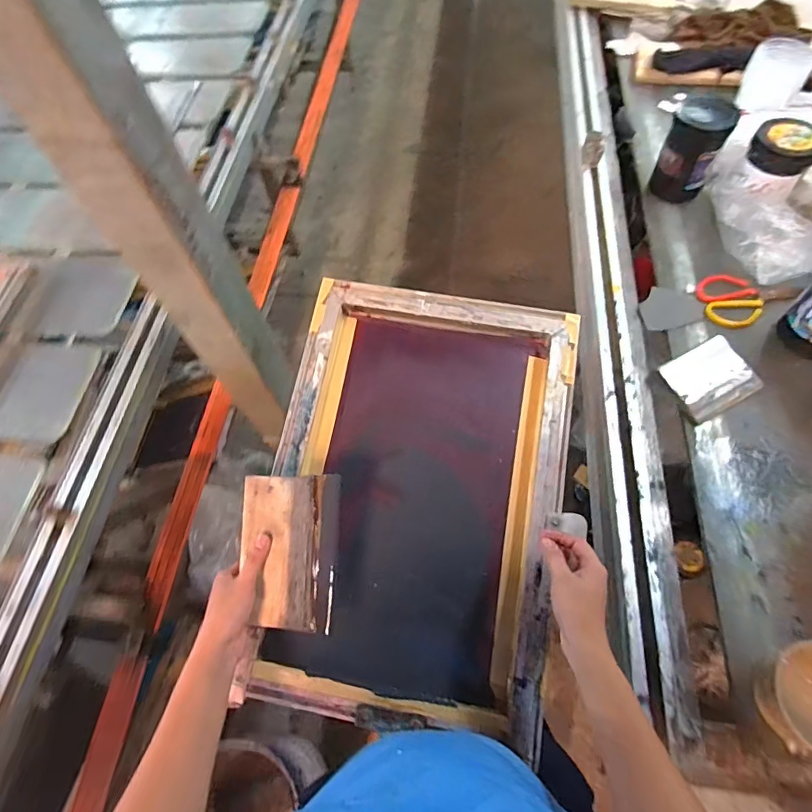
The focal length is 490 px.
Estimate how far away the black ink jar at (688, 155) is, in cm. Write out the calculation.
Edge pixels: (716, 96), (660, 200)
True size ≈ 23.0 cm
Size in pixels = √((716 − 660)² + (200 − 96)²) = 118 px
Distance = focal length × true size / size in pixels = 490 × 23.0 / 118 = 95.5 cm
